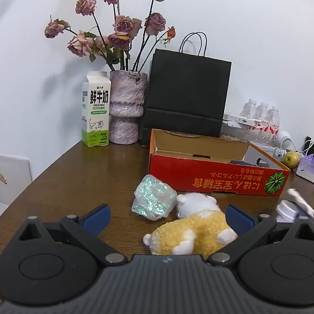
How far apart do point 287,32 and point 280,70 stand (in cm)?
21.8

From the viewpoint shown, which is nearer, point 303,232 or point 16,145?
point 303,232

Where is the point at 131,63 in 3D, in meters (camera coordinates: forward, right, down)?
(0.601, -0.099, -0.348)

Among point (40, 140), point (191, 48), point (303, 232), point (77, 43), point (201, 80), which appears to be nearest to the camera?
point (303, 232)

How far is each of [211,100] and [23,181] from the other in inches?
37.84

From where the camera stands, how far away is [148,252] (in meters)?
0.203

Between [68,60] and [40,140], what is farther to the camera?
[40,140]

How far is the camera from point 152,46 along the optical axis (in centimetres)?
58.2

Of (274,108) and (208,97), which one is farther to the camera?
(274,108)

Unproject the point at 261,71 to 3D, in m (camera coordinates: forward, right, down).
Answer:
(0.603, 0.431, -0.364)

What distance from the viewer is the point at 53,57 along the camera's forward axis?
57.7 centimetres

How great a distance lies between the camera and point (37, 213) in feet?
0.760

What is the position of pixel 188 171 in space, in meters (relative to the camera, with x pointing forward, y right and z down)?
(0.332, 0.059, 0.026)

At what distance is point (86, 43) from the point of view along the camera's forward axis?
14.91 inches

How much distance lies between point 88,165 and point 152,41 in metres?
0.502

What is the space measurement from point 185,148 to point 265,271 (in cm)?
51.8

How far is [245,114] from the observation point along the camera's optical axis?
25.79 inches

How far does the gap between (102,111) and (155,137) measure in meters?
0.183

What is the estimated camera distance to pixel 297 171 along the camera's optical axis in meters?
0.514

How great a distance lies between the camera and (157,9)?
0.525 meters

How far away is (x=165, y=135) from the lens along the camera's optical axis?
0.540 metres

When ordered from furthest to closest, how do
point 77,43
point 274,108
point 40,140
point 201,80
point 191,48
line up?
point 40,140 → point 274,108 → point 191,48 → point 201,80 → point 77,43

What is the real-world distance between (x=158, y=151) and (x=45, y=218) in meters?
0.386
